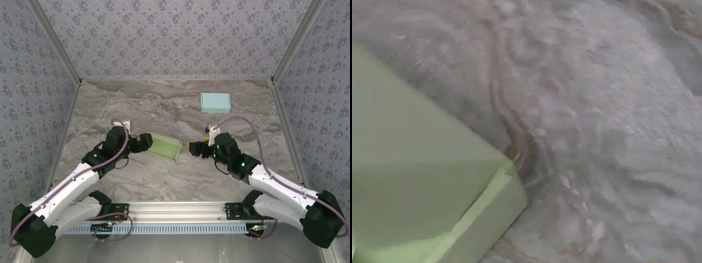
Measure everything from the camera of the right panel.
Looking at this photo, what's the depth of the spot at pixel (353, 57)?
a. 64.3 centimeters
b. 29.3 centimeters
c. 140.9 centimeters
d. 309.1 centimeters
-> b
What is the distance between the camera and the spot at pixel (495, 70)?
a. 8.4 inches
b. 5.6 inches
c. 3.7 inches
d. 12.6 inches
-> d
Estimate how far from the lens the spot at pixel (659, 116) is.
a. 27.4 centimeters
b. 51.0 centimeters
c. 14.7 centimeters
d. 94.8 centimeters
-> a
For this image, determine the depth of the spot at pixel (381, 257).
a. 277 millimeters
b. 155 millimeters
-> a
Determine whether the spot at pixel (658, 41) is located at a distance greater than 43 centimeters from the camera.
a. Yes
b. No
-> b
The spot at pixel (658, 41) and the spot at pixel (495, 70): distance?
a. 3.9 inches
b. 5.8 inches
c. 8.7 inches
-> a
